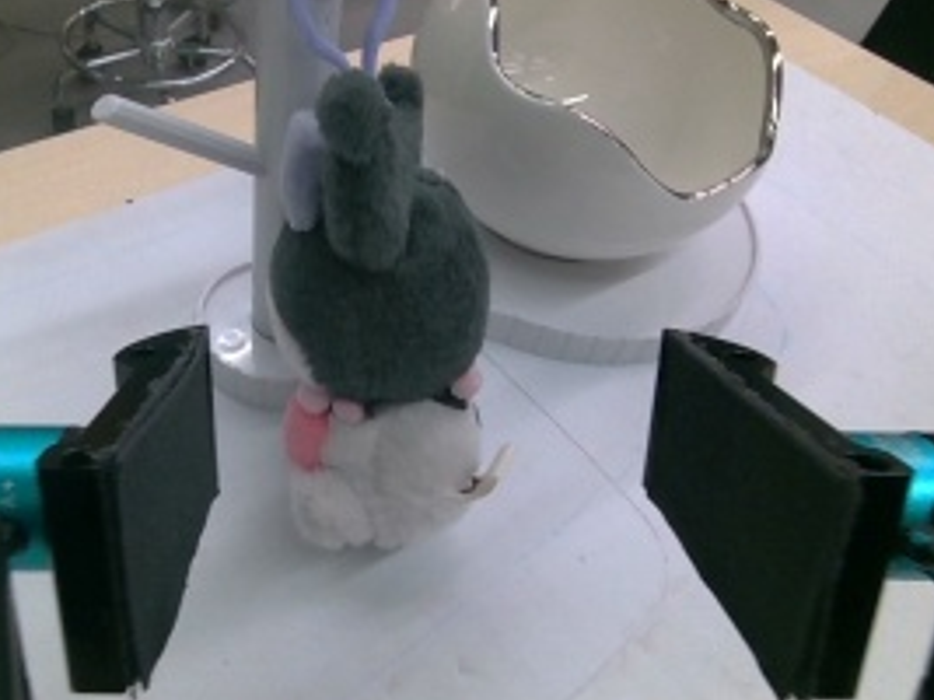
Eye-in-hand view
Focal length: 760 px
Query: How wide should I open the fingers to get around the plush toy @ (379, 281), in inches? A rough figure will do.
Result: 2 inches.
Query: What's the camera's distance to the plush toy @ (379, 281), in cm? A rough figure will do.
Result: 17 centimeters.
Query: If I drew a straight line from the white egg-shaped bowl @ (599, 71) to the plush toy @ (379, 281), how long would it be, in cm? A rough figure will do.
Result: 20 centimeters.
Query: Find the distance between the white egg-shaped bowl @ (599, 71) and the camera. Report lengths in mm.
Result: 315 millimeters.
